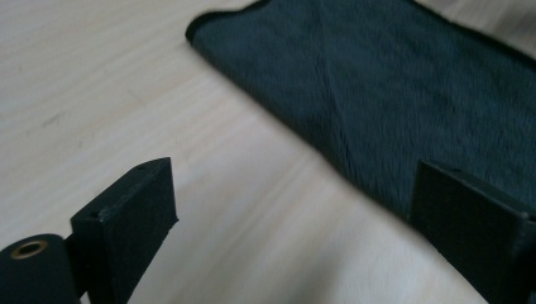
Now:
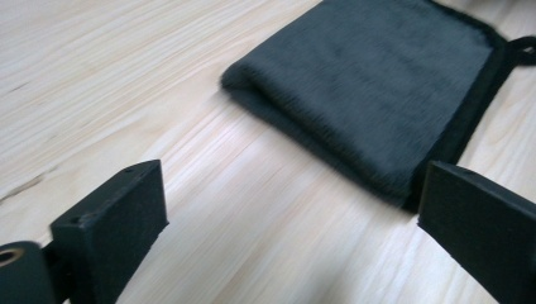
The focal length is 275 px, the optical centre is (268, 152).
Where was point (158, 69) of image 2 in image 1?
[218, 103]
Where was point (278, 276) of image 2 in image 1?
out of view
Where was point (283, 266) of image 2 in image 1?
out of view
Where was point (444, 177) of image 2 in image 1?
on the gripper
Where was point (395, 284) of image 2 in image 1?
out of view
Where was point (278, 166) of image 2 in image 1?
[377, 251]
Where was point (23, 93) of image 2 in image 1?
[58, 126]
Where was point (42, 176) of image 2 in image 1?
hidden
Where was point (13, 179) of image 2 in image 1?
hidden
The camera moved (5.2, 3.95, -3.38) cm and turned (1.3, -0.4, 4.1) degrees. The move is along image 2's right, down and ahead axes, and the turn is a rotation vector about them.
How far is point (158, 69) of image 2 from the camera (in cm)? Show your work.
Same point in image 1: (218, 103)
Lens distortion: small
Corrected for the turn = (218, 103) rotated by (-1.3, 0.4, -4.1) degrees = (217, 113)
Parallax in x = 217 - 158 = 59 px
Pixels from centre = 217 - 268 = -51 px
Depth = (focal length * move right - pixels from centre * move ahead) / parallax = (275 * 5.2 - (-51) * (-3.38)) / 59 = (1430 - 172.38) / 59 = 1257.62 / 59 = 21.3 cm
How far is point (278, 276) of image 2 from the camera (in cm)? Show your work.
Same point in image 1: out of view, so can't triangulate
Depth by eye ~ 13.4 cm
